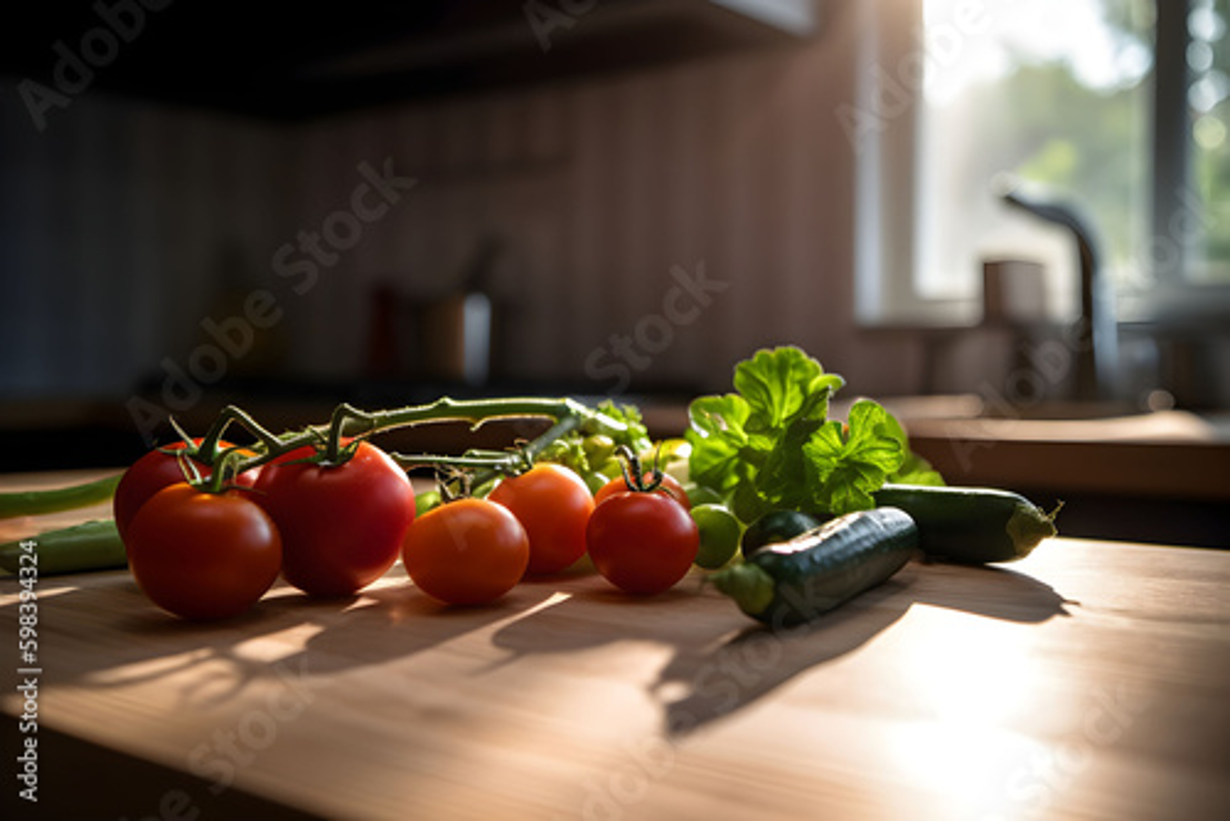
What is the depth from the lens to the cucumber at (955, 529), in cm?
80.1
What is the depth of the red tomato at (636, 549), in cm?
70.2
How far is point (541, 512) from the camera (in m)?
0.773
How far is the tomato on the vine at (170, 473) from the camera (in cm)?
77.1
